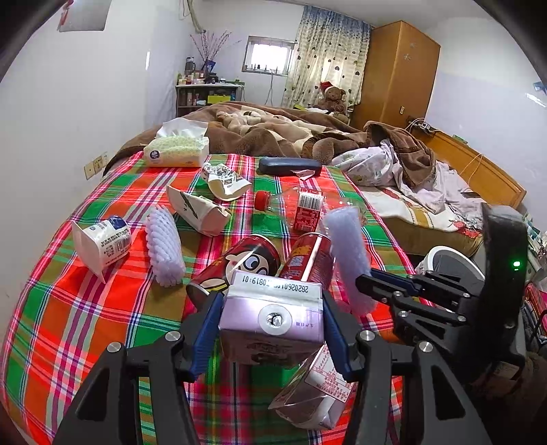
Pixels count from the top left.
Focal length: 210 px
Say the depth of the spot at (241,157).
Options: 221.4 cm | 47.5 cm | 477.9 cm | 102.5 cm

47.5 cm

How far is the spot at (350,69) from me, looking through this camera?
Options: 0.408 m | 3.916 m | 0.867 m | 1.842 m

1.842 m

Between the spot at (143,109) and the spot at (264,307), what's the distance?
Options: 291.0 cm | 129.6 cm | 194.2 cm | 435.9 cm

194.2 cm

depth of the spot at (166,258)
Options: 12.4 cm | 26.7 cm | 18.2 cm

18.2 cm

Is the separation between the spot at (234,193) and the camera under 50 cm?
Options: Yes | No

Yes

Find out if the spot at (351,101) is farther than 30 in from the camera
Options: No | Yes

Yes

